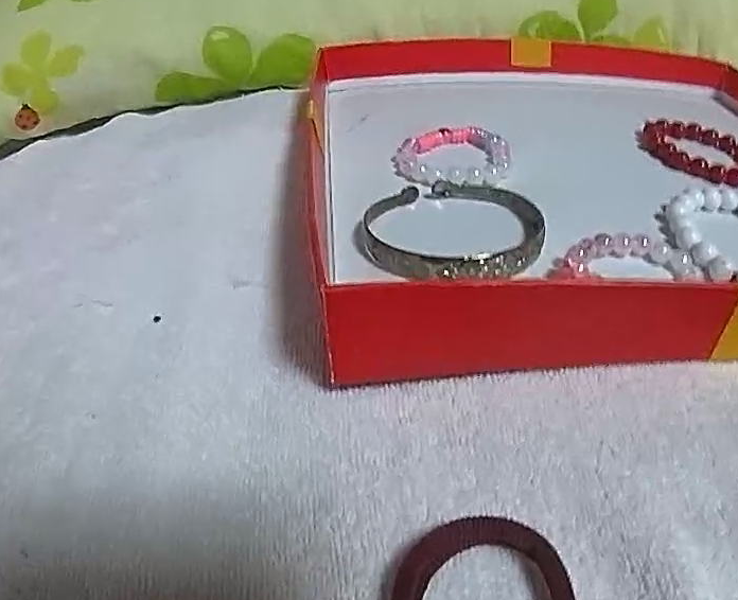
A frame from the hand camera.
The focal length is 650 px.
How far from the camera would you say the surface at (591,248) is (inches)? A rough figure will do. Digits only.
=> 8
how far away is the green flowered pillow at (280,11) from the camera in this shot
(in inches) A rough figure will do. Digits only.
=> 15
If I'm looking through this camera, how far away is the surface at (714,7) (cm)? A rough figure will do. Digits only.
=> 41
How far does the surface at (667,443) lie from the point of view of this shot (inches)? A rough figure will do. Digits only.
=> 6
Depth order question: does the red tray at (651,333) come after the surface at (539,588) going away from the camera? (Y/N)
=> Y
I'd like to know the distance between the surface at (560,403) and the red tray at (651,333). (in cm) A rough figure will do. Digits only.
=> 3
